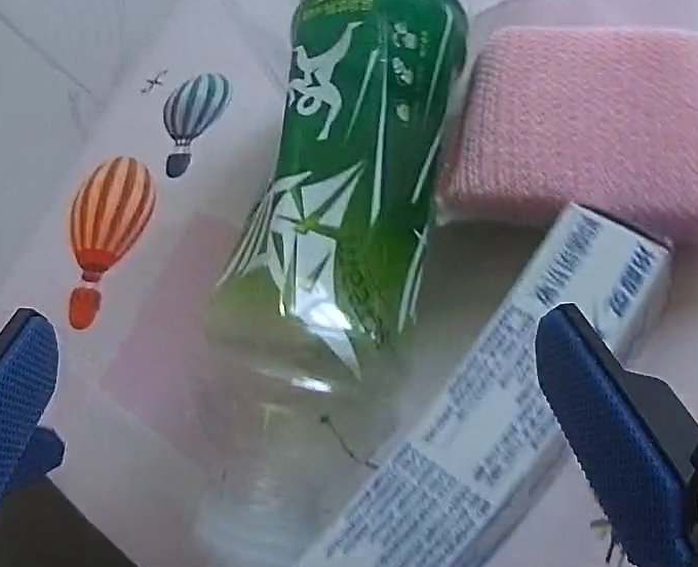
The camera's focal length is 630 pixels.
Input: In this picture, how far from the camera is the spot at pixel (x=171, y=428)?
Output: 9.7 in
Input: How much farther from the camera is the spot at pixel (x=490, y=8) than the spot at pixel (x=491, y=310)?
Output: 1.8 in
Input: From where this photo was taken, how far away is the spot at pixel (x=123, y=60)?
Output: 14.9 in
